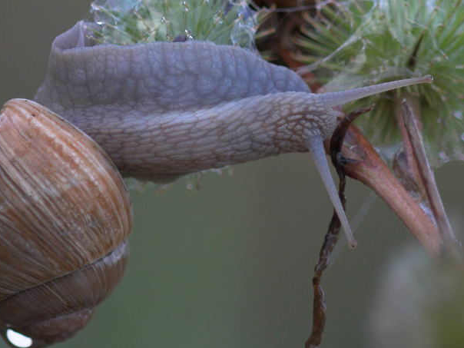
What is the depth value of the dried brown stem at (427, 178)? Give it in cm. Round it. About 12 cm.
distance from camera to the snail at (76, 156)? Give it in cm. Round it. About 12 cm.
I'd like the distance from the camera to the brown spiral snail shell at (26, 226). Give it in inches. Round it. About 5 in.
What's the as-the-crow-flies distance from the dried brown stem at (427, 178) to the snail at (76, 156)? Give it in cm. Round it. About 5 cm.
